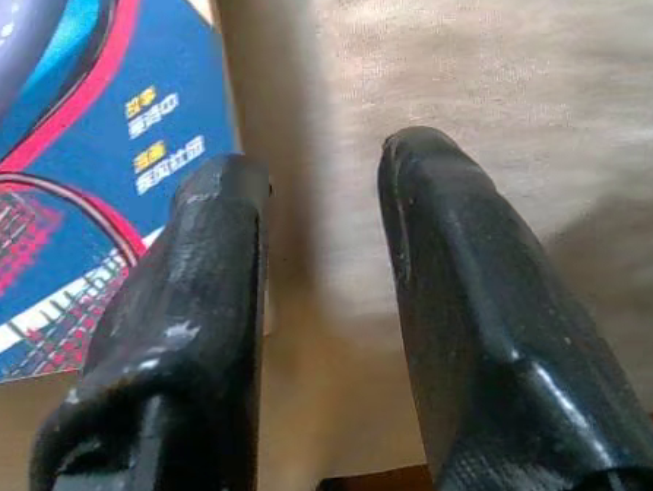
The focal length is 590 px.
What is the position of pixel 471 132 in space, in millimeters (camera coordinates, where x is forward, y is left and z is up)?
(122, -31, 24)

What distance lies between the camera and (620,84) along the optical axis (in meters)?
0.115

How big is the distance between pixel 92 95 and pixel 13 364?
0.209 ft

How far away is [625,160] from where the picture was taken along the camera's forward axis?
0.376ft

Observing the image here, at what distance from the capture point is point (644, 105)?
114 mm

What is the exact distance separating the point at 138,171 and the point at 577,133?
0.310 ft

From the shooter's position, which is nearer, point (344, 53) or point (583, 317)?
point (583, 317)

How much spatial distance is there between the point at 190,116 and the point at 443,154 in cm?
6.7

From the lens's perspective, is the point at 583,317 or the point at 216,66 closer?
the point at 583,317

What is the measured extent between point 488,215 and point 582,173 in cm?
5.8

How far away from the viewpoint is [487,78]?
0.121 metres

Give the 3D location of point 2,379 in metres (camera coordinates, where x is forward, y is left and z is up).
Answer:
(0.132, 0.073, -0.030)

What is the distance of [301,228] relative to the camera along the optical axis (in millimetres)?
129

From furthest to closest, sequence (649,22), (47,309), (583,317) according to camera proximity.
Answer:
(47,309) > (649,22) > (583,317)

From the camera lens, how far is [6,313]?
135 millimetres

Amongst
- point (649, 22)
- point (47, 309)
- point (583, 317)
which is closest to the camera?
point (583, 317)

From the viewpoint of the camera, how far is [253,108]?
0.439 feet

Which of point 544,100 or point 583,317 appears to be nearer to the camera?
point 583,317

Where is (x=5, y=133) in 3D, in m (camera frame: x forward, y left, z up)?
(0.139, 0.078, 0.027)

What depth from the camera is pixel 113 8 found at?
0.131 meters

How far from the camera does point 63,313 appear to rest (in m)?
0.135

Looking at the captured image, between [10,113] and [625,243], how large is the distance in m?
0.142
